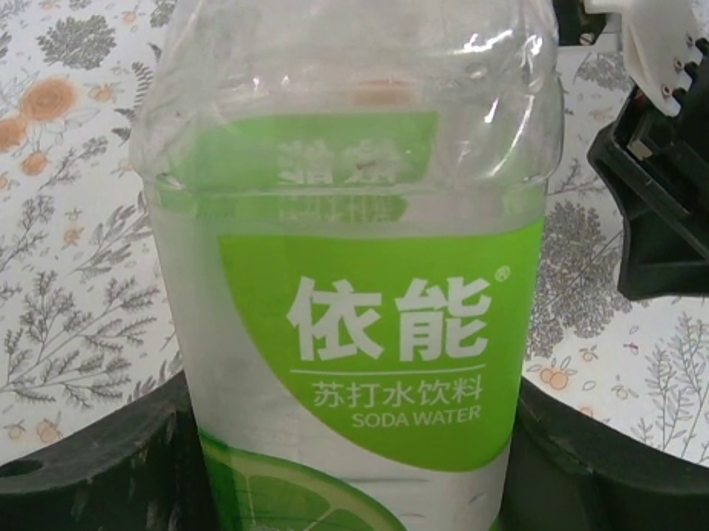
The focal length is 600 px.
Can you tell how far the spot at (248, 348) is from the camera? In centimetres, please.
It's 7.8 cm away.
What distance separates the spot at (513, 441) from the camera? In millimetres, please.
96 mm, roughly.
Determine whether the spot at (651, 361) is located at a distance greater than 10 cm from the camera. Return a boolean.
true
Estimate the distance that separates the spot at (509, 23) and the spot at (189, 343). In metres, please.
Roughly 0.059 m in a straight line.
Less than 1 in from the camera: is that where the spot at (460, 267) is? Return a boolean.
false
